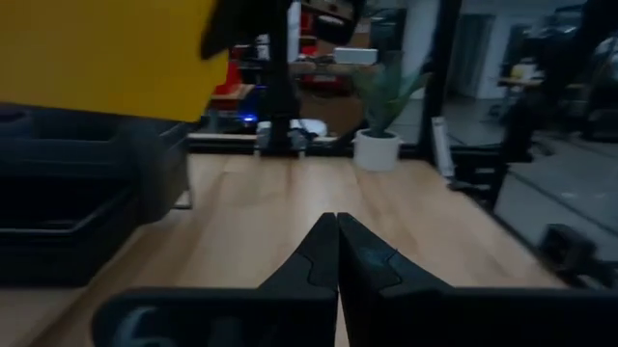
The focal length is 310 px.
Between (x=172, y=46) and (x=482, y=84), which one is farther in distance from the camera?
(x=482, y=84)

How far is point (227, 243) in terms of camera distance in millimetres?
420

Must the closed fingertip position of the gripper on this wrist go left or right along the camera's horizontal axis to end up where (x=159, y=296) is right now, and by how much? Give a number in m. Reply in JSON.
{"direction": "left", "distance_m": 0.027}

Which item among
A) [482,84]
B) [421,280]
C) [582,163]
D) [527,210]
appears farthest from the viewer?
[482,84]

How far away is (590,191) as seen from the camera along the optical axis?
2.763 m

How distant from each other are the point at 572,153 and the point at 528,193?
5.875 feet

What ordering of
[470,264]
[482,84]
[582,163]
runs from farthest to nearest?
[482,84]
[582,163]
[470,264]

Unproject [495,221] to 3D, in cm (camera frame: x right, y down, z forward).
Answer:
(30.2, 7.4, 50.9)

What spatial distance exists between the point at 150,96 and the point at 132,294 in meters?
0.171

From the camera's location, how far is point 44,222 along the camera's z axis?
0.353 meters

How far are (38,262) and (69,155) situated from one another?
0.415 ft

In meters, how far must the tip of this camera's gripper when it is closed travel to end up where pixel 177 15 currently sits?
0.147

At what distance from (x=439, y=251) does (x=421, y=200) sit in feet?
0.536

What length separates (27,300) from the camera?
0.255 m

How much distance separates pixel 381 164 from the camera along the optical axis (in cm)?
69.7

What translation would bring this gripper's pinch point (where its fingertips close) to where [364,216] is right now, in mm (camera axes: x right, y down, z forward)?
(76, 47, 399)

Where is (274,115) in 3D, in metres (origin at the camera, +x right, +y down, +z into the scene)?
(-0.085, -0.142, 0.728)

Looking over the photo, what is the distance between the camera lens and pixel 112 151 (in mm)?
332

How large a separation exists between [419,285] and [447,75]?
2.378ft

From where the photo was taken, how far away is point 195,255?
0.393 meters

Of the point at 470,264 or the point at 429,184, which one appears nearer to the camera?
the point at 470,264

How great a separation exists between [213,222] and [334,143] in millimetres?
412

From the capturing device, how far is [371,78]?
665 mm

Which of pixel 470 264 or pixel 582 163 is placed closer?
pixel 470 264

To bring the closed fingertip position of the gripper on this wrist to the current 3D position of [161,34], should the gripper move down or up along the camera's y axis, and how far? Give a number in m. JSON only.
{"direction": "up", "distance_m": 0.096}

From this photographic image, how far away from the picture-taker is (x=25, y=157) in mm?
324

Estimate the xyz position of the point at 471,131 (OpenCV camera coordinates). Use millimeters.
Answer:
(1853, -516, 3595)
